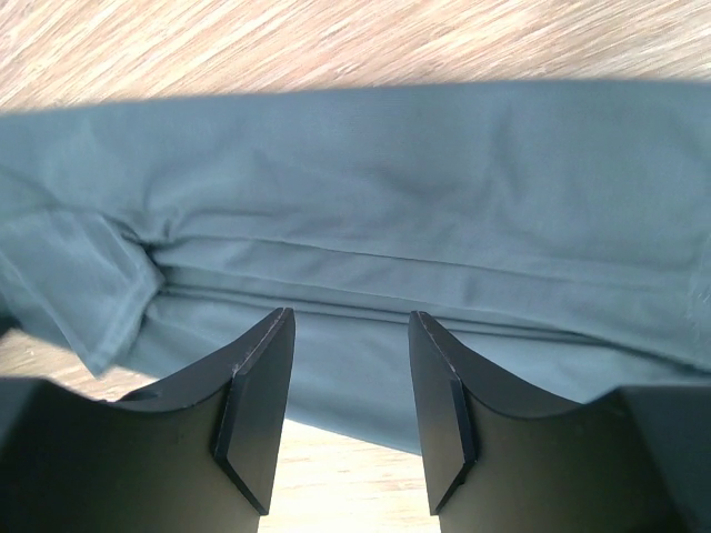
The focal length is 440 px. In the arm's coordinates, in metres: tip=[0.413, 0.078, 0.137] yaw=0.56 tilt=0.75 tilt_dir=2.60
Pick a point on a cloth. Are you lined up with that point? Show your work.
Cloth: pixel (534, 213)
Spot straight below the gripper: (433, 255)
Error right in the picture ≈ 0.055 m
Error up in the picture ≈ 0.027 m
Picture right, in the arm's axes = (cos(yaw), sin(yaw)) = (cos(0.56), sin(0.56)) = (0.847, 0.531)
Picture up, in the arm's axes = (-sin(yaw), cos(yaw)) = (-0.531, 0.847)
Move = error right × picture right + error up × picture up = 0.055 × (0.847, 0.531) + 0.027 × (-0.531, 0.847) = (0.032, 0.052) m
Goal = tip + move = (0.413, 0.078) + (0.032, 0.052) = (0.445, 0.130) m
Length of the move = √(0.032² + 0.052²) = 0.061 m
Lined up (within 0.02 m)? 0.061 ≥ 0.02, so no
